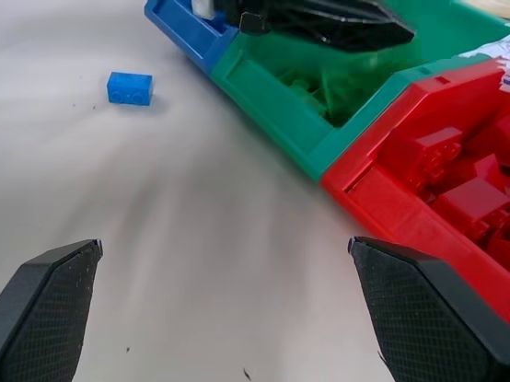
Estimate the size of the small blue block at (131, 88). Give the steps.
Real size ~ 3.3 cm
Endpoints: (106, 86), (152, 91)
Apparent size = sqrt((152 - 106)**2 + (91 - 86)**2) = 46 px
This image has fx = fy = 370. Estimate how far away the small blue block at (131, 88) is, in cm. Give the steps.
Distance from the camera = focal length * real size / apparent size = 370 * 3.3 / 46 = 26.5 cm
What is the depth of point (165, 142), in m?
0.25
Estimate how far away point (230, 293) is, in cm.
17.6
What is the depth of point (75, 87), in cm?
28.3
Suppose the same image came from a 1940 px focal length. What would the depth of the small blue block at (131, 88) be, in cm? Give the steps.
Distance from the camera = focal length * real size / apparent size = 1940 * 3.3 / 46 = 139.2 cm
